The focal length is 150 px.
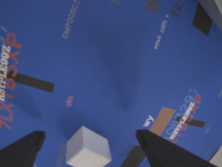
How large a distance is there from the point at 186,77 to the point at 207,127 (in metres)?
0.09

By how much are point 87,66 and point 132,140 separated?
84 mm

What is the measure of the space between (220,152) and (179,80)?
0.20 meters

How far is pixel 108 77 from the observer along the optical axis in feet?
0.36

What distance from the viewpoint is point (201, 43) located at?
0.374ft

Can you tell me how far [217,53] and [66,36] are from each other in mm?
139

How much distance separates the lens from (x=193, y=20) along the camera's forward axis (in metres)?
0.10

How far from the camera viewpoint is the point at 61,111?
11.2 cm

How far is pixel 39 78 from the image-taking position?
9.9cm

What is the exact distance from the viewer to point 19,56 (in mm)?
90

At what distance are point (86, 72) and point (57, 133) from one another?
0.06 m

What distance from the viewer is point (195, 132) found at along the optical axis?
0.509 ft

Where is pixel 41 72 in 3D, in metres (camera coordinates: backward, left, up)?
(-0.098, 0.049, 0.008)

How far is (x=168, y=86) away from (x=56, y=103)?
92 mm

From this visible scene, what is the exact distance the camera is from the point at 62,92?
10.6 cm

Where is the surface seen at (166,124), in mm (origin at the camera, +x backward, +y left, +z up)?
(-138, -56, -40)

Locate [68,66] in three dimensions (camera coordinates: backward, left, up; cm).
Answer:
(-10.0, 2.9, 1.1)

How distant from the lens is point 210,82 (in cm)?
13.2
